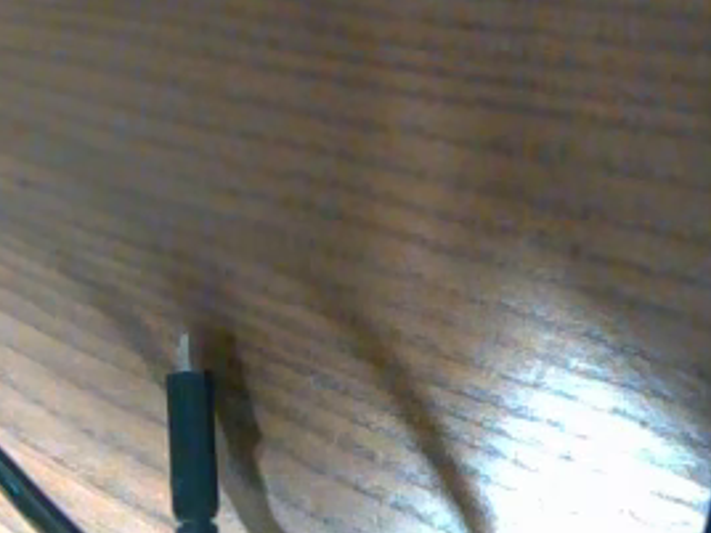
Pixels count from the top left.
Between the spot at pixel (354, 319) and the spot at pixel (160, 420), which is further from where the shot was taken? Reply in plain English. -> Of the two, the spot at pixel (160, 420) and the spot at pixel (354, 319), the farther is the spot at pixel (160, 420).
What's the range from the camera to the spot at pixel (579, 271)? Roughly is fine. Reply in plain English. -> Relative to the camera, the spot at pixel (579, 271) sits at a depth of 11 cm.
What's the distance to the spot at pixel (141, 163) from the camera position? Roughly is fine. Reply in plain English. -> The distance from the camera to the spot at pixel (141, 163) is 14 cm.
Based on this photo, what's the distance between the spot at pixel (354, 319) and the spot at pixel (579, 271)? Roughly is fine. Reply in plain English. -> distance from the spot at pixel (354, 319) to the spot at pixel (579, 271) is roughly 3 cm
